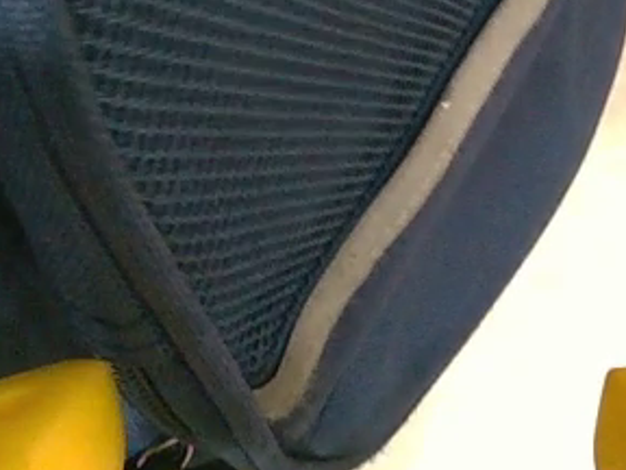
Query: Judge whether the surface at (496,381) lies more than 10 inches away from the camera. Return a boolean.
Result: true
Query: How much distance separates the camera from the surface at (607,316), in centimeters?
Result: approximately 60.2 centimeters
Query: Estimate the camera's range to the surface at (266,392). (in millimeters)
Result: approximately 126 millimeters
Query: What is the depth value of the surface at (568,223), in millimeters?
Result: approximately 632 millimeters
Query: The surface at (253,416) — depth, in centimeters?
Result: approximately 12.2 centimeters
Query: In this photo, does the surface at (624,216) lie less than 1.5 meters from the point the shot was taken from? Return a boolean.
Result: true
